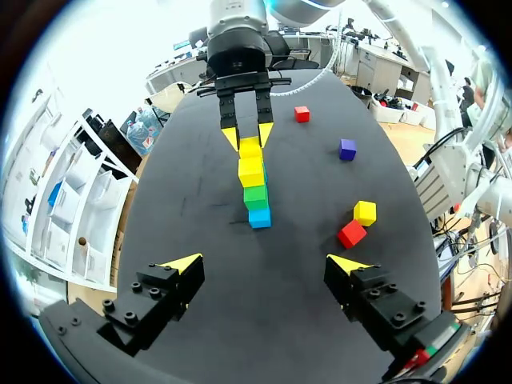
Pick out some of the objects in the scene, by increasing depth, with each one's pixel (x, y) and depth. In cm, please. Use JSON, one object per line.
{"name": "red cube", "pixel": [350, 234], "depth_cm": 21.3}
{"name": "green cube", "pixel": [255, 198], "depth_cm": 22.9}
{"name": "blue cube", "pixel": [258, 219], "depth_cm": 24.6}
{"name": "purple cube", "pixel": [347, 150], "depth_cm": 29.2}
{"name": "red cube", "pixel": [302, 114], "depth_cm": 36.7}
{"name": "white plastic bin", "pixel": [382, 114], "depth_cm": 135.9}
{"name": "black trash bin", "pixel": [363, 94], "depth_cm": 137.4}

